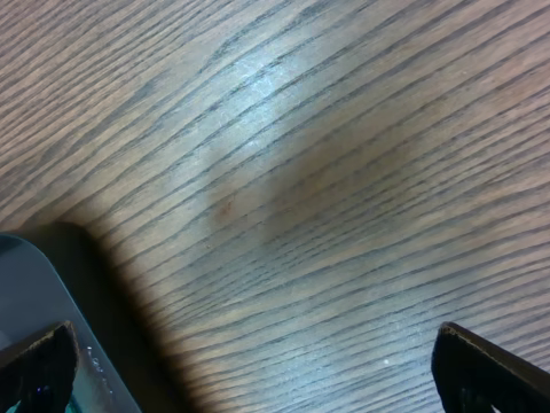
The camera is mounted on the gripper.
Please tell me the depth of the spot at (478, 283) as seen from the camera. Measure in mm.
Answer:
It's roughly 189 millimetres from the lens.
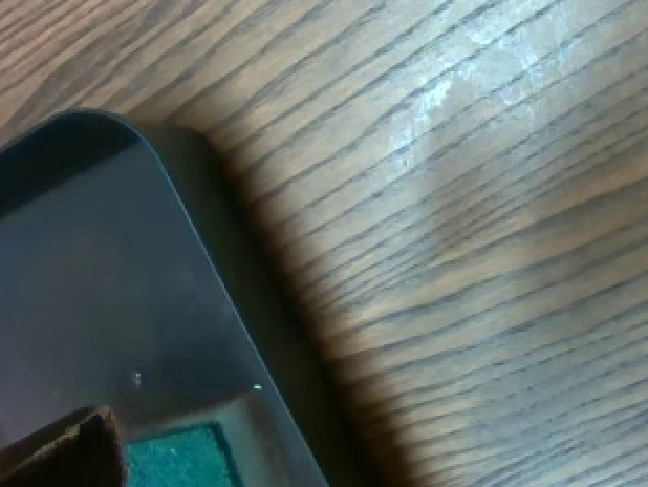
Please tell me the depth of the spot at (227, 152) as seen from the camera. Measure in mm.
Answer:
It's roughly 232 millimetres from the lens.
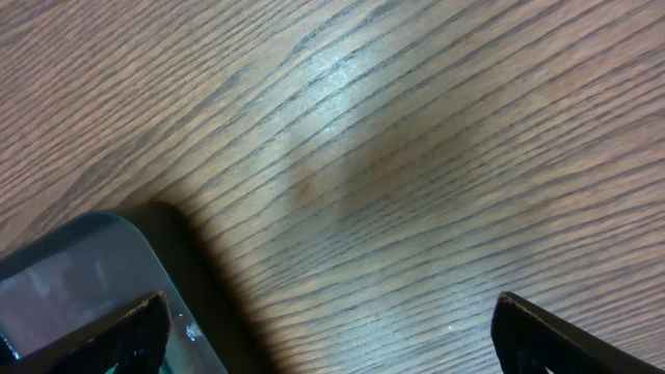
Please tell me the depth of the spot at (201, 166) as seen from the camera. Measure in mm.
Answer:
It's roughly 192 millimetres from the lens.
